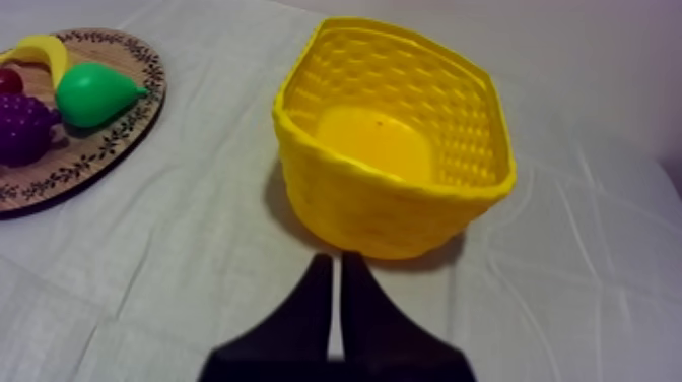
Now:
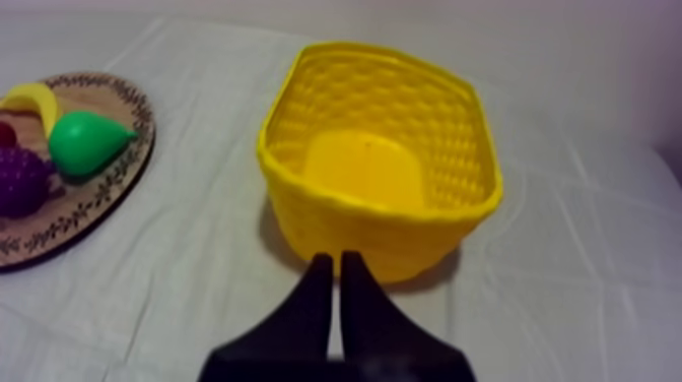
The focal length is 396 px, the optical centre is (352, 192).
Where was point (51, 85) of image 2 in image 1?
[62, 39]
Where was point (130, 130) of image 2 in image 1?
[140, 87]
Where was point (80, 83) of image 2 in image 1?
[92, 39]
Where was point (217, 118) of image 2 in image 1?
[230, 84]
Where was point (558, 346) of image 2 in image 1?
[555, 341]
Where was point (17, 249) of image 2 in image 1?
[14, 196]
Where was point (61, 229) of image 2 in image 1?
[61, 178]
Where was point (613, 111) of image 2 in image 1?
[621, 119]
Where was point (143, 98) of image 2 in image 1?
[156, 57]
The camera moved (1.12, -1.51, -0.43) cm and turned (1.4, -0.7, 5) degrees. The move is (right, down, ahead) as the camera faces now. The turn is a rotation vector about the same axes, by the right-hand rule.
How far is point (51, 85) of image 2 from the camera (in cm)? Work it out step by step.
In image 1: (62, 39)
Lens distortion: too large to triangulate
Depth by eye ~ 40.0 cm
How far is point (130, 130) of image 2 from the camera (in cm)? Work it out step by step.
In image 1: (140, 87)
Lens distortion: too large to triangulate
Depth by eye ~ 35.9 cm
